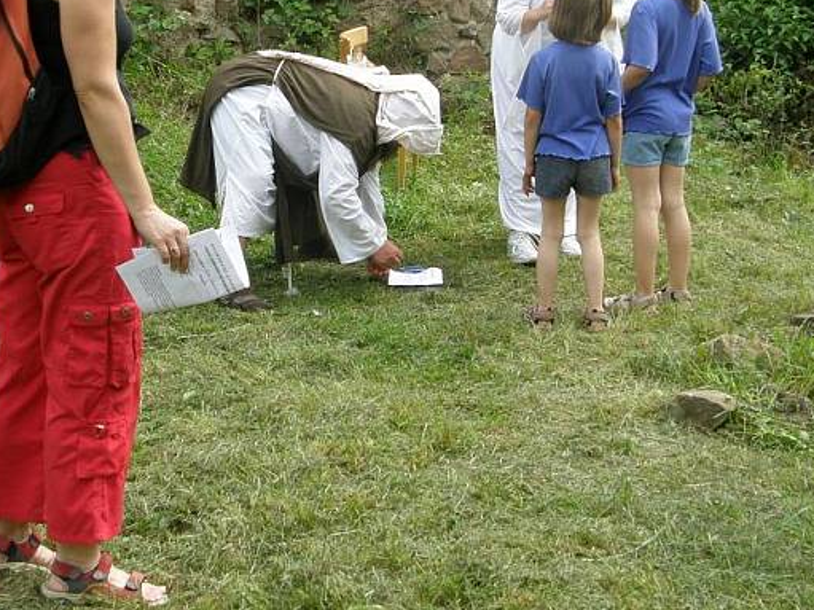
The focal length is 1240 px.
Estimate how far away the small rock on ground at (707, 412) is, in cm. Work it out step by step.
Opposite edges: (672, 399), (732, 416)
Actual size ≈ 18.1 cm
Apparent size = sqrt((732 - 672)^2 + (416 - 399)^2) = 62 px
Depth = focal length * actual size / apparent size = 1240 * 18.1 / 62 = 362.0 cm
